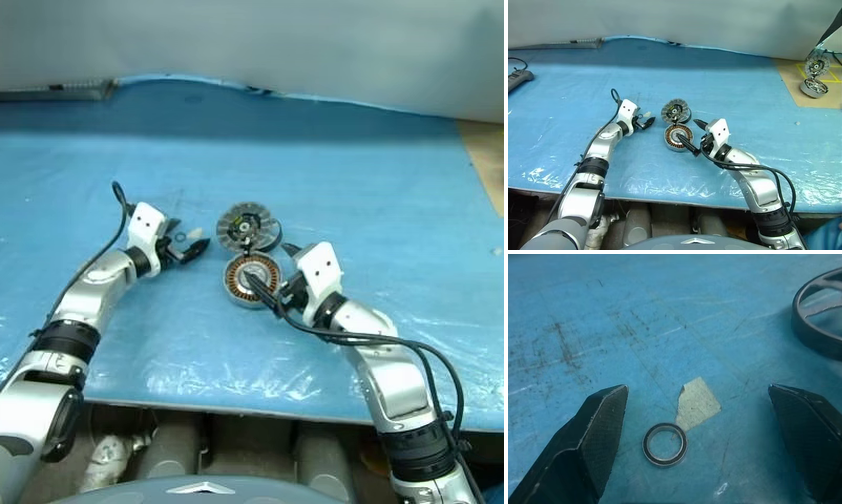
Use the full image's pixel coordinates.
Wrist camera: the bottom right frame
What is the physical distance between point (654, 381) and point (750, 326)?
0.274 feet

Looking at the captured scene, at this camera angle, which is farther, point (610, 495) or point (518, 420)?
point (518, 420)

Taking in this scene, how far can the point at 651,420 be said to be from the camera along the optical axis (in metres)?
0.106

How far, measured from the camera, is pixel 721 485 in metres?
0.086

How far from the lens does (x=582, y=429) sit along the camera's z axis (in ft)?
0.210

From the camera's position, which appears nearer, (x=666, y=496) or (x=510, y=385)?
(x=666, y=496)

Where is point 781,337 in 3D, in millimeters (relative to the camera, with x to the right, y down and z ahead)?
(73, -28, 143)

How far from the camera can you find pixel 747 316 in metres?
0.160

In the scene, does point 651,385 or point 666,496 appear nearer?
point 666,496

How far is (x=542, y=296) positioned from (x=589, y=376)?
0.116m

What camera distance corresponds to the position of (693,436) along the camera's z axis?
0.328 feet

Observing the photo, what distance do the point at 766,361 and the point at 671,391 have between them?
0.205 ft

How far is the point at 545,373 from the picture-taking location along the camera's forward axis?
0.129 m

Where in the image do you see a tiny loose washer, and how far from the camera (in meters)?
(664,444), 0.098 meters

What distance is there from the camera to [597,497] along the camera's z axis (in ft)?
0.239

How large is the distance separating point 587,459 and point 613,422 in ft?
0.083

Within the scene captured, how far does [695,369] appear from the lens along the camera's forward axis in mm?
127

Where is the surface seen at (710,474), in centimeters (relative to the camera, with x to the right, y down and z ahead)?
(1.5, 4.1, 8.9)
